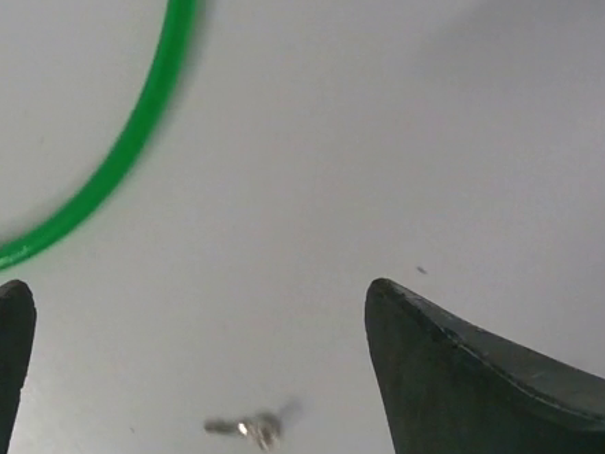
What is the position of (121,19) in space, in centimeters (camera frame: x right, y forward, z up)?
(-8.2, 25.5, 9.3)

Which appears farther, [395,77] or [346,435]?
[346,435]

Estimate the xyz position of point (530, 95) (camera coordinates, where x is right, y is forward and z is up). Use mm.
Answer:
(88, 250, 52)

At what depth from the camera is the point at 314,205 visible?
0.26 m

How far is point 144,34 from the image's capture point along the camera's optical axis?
0.26 m

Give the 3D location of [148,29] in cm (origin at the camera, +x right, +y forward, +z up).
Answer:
(-6.9, 25.5, 8.8)

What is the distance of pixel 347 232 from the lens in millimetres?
261

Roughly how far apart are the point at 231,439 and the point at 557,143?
189 millimetres

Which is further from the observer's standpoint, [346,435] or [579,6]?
[346,435]

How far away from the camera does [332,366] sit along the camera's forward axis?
0.27 m

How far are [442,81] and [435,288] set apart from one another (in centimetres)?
8.6

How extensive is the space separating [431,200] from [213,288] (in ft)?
0.33

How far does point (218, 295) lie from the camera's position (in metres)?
0.27

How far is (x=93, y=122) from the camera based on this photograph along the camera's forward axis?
0.858 feet

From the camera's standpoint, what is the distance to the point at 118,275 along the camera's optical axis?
0.885ft

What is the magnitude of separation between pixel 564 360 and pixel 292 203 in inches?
5.03

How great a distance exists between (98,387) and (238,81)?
16.1 cm

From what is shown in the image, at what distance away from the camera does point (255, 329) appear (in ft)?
0.88

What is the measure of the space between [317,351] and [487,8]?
0.518 feet

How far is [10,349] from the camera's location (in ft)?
0.41
